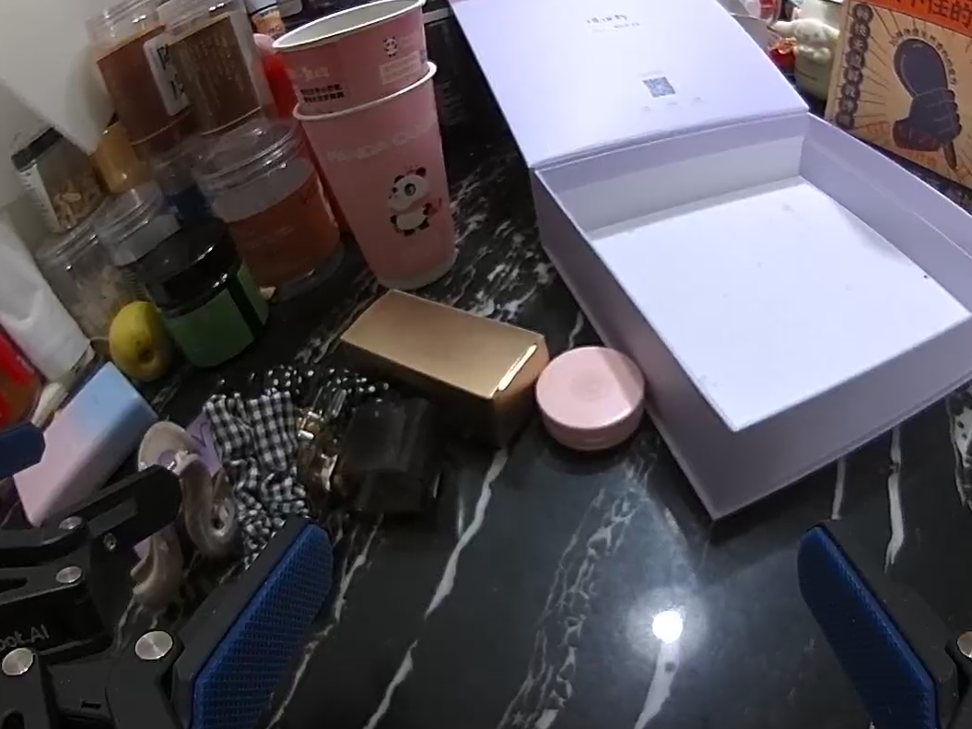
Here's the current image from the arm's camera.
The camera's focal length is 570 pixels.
Is the pink round compact's width under 0.022 metres? Return a boolean.

false

Along the viewing direction, how far away is the brown paper bag located at 953,14? Answer in a sentence.

From the viewpoint of this photo, the brown paper bag located at 953,14 is 0.244 metres away.

Camera-wise, the pink round compact or the lilac box, which is closer? Answer in a sentence.

Measured from the camera, the closer of the pink round compact and the lilac box is the pink round compact.

